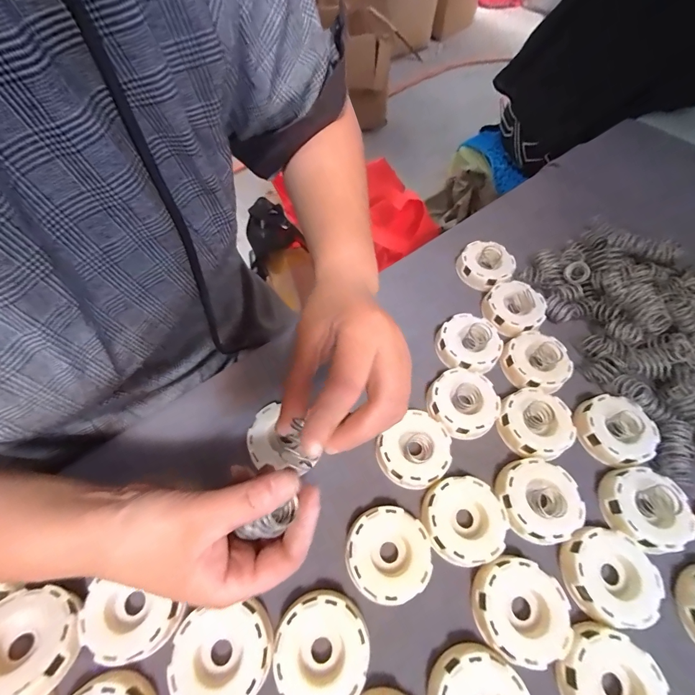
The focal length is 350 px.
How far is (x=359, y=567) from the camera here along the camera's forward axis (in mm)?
268

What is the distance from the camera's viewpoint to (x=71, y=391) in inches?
8.33

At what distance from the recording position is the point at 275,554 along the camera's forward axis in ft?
0.621

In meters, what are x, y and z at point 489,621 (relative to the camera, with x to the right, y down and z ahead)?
(0.102, 0.197, 0.255)

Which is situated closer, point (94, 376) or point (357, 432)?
point (357, 432)

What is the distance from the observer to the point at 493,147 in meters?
0.966

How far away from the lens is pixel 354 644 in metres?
0.245

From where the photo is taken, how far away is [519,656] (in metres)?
0.246

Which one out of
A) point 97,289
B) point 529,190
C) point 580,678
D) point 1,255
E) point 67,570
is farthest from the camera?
point 529,190

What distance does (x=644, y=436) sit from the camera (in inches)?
12.91

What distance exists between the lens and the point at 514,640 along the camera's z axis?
0.249m

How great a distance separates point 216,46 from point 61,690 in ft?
1.359

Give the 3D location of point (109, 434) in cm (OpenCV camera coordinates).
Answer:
(-23.3, 8.5, 34.6)

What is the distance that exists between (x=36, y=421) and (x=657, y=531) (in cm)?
45.6

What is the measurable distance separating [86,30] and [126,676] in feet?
1.159

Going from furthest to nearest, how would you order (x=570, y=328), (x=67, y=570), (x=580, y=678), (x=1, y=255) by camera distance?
(x=570, y=328)
(x=580, y=678)
(x=67, y=570)
(x=1, y=255)

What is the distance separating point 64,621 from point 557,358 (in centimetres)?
46.2

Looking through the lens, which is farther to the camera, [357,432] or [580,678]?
[580,678]

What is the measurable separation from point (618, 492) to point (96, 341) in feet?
1.353

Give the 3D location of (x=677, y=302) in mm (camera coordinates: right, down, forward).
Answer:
(363, -50, 390)

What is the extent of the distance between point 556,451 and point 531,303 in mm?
167

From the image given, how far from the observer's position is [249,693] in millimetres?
231

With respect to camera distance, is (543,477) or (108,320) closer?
(108,320)
